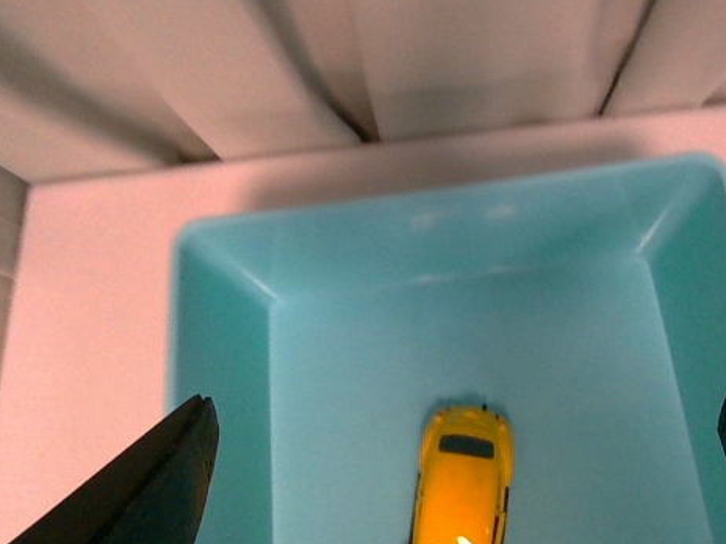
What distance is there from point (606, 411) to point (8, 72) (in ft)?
1.131

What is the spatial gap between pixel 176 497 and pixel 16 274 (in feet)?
1.281

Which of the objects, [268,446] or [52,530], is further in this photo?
[268,446]

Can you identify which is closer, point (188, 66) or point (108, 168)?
point (188, 66)

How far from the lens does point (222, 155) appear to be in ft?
1.300

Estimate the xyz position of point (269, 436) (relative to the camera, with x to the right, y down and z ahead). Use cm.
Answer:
(-5.1, 9.1, 34.9)

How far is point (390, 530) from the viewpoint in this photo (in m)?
0.326

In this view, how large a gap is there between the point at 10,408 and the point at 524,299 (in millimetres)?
317

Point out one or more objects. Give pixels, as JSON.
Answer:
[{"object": "bin", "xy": [222, 357]}]

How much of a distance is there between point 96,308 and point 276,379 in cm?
13.0

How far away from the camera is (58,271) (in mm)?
415

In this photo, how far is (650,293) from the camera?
1.120 feet

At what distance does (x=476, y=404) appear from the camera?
1.119ft

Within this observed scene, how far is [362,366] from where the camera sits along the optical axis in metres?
0.358

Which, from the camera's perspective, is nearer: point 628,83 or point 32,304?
point 628,83

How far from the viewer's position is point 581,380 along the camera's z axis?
335mm

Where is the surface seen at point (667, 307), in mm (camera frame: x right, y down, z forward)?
(164, 19, 327)

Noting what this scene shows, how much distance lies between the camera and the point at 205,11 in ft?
0.815
